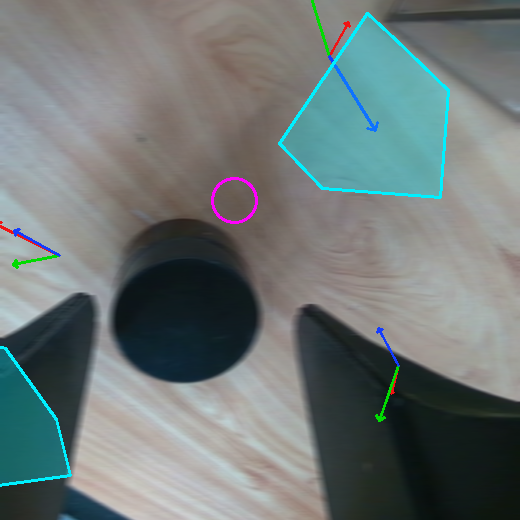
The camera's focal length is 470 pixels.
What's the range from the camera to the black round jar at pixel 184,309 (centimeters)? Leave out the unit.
13.7
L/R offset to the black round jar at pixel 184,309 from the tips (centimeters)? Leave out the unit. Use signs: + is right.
-0.3
